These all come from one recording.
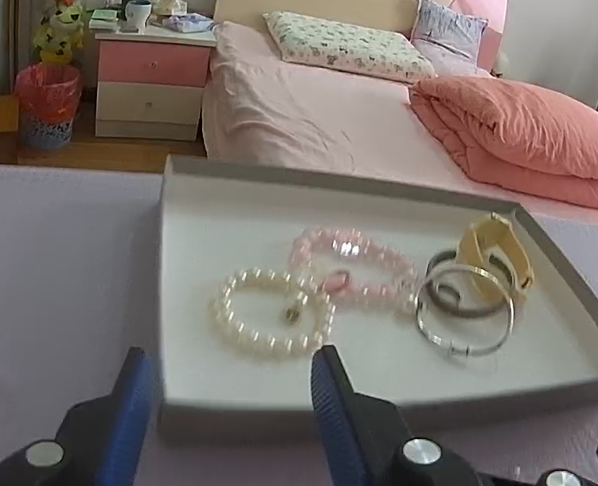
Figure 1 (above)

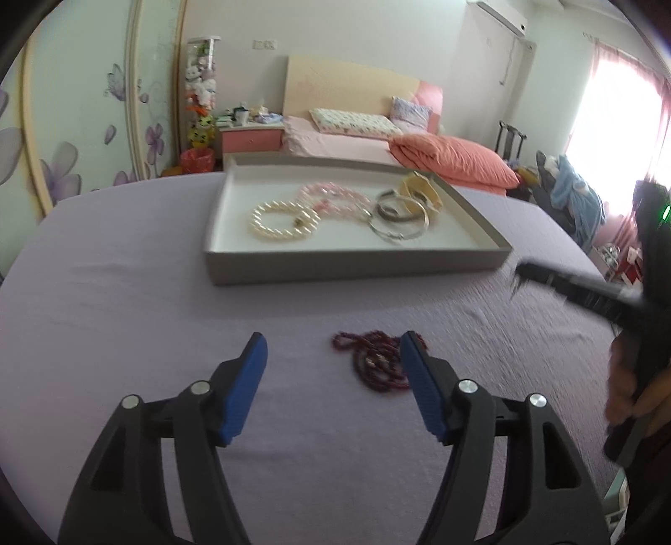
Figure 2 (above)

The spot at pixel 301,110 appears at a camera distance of 70 in.
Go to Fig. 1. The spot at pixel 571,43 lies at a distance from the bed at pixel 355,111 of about 81 in.
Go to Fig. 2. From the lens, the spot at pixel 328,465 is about 5 in away.
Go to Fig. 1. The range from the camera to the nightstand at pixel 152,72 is 69 in.
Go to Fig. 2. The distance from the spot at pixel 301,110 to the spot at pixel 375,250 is 81 in.
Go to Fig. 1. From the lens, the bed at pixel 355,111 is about 58 in away.
